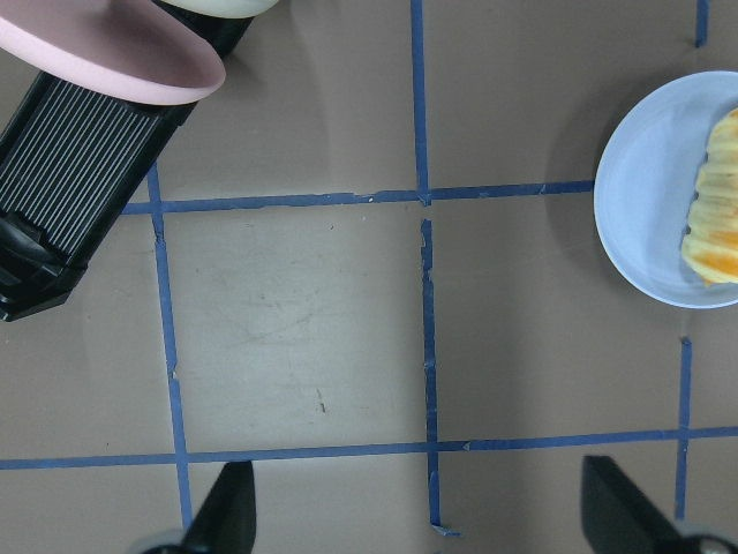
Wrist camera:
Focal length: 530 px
> Give me the side offset to the plate at 652,161, measured from the fingertips.
23.3 cm right
> Up or down from the gripper's aim in the wrist cam: how far to the plate at 652,161?
12.6 cm up
> Along the approach direction, how far is the plate at 652,161 past the fingertips?
Roughly 33.1 cm
